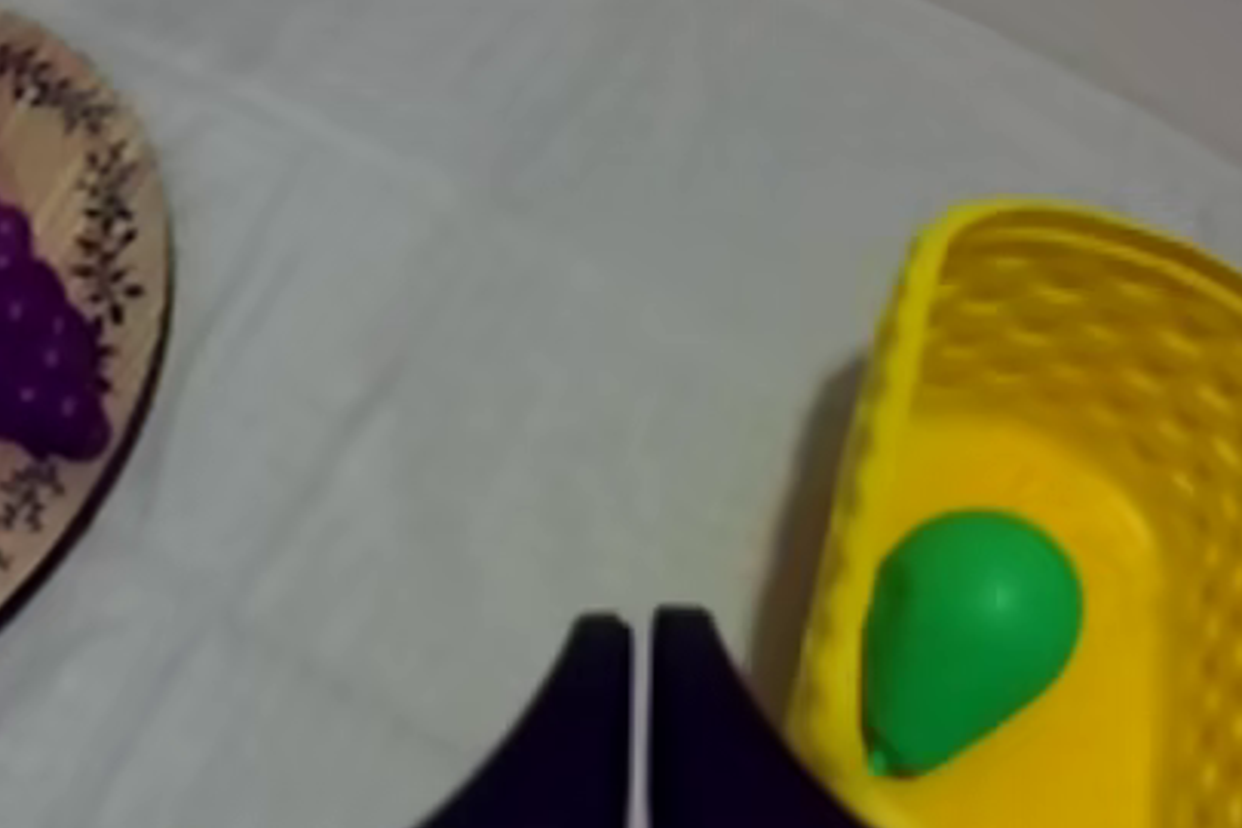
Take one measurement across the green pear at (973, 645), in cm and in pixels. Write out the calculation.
Actual size ≈ 6.8 cm
Edge pixels: (973, 510), (973, 743)
Size in pixels = 743 − 510 = 233 px
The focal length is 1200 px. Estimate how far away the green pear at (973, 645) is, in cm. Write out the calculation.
Depth = focal length × actual size / size in pixels = 1200 × 6.8 / 233 = 35.0 cm
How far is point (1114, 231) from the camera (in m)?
0.341
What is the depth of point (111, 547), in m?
0.311
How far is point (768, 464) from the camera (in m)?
0.382
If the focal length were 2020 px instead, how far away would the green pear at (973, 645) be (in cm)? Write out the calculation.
Depth = focal length × actual size / size in pixels = 2020 × 6.8 / 233 = 59.0 cm
